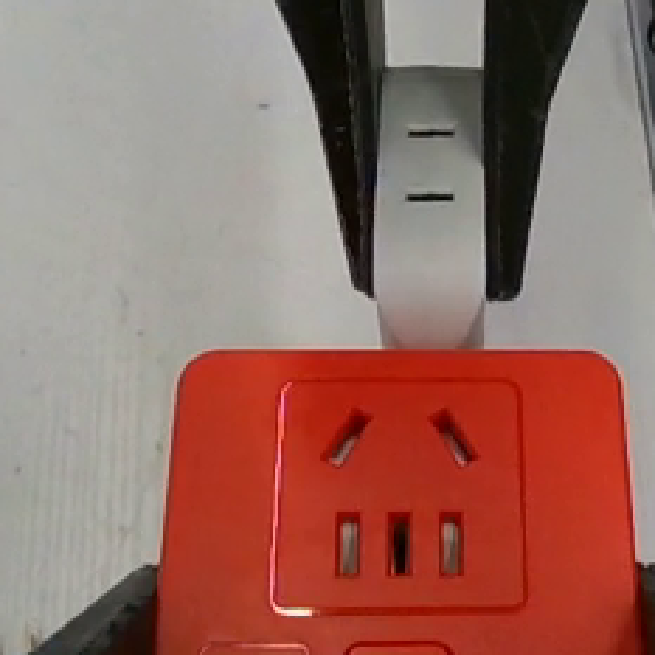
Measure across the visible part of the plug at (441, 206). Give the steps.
Real size ≈ 1.6 cm
Endpoints: (375, 206), (484, 206)
Apparent size = 484 − 375 = 109 px
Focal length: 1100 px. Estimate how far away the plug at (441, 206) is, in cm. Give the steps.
Distance = focal length × real size ÷ apparent size = 1100 × 1.6 ÷ 109 = 16.1 cm
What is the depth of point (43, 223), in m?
0.422
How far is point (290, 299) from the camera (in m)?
0.424
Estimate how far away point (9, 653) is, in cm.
36.1
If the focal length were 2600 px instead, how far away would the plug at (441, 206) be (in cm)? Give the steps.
Distance = focal length × real size ÷ apparent size = 2600 × 1.6 ÷ 109 = 38.2 cm
